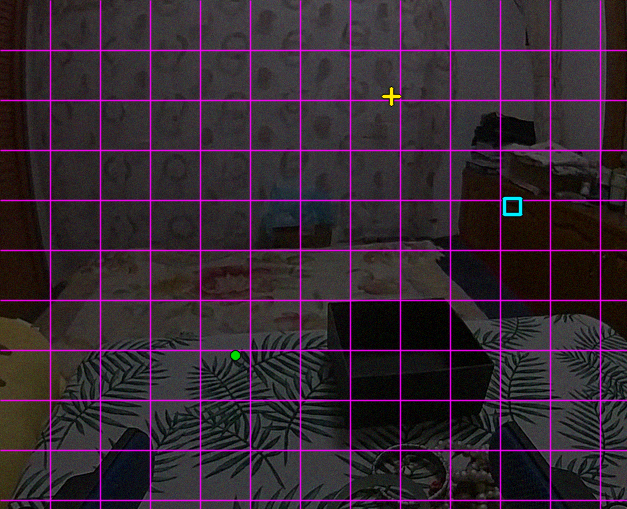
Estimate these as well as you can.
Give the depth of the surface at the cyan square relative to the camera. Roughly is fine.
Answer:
around 6 ft
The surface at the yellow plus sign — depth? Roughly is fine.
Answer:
around 7 ft
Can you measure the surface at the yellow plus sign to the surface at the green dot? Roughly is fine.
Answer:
around 7 ft
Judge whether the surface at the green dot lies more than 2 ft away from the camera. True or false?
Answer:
false
